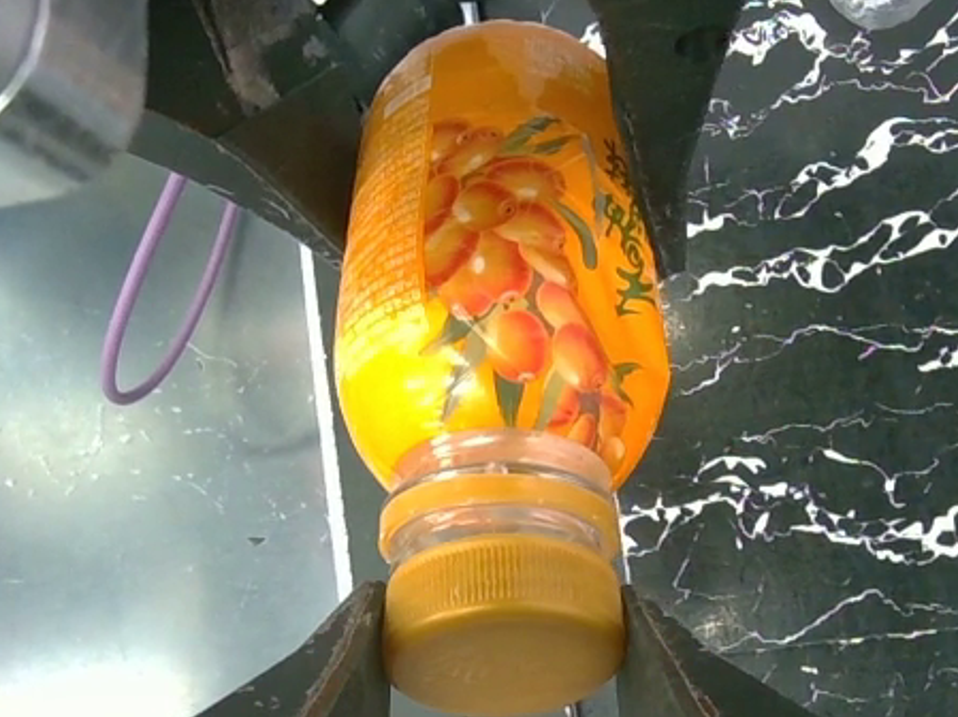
### How much distance separates the camera from the fruit label?
approximately 13.5 cm

### distance the fruit label at [498, 297] and the bottle at [502, 372]
approximately 1.2 cm

### Would a ruler show the fruit label as wider than 2 cm?
yep

